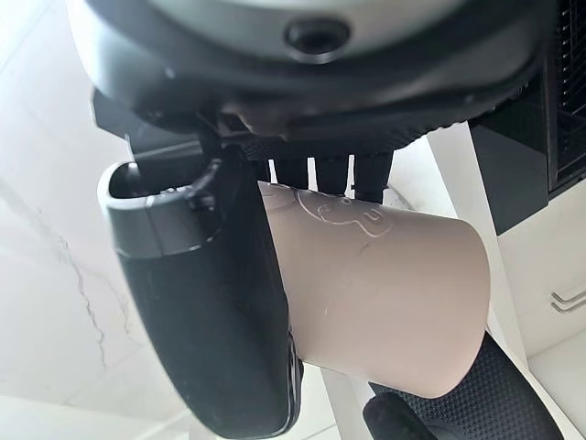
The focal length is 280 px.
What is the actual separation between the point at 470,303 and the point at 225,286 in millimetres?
79

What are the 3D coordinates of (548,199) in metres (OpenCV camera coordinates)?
(0.413, -0.048, 0.444)

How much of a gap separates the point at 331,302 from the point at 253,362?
0.03m

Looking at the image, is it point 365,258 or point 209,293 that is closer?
point 209,293

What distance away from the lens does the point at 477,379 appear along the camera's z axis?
0.17 m

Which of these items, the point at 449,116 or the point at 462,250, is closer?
the point at 449,116

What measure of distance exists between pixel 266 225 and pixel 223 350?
3.3 cm

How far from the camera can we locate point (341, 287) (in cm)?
9.0

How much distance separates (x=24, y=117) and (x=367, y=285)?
0.78 meters

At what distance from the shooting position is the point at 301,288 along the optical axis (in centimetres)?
9.1

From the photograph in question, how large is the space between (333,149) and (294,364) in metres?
0.07

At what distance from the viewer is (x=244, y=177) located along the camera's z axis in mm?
64

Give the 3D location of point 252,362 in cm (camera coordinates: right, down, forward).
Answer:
(-1.1, 3.5, 7.2)

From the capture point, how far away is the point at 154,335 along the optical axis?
0.06m

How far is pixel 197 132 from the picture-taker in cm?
5.7

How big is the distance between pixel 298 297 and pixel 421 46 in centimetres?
7.2

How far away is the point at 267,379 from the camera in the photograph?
7.7 cm

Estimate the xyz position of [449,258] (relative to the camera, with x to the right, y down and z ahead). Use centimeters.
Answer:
(5.2, 1.0, 9.3)

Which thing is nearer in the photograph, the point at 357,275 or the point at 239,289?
the point at 239,289

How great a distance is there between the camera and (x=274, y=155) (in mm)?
87

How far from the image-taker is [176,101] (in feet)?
0.17
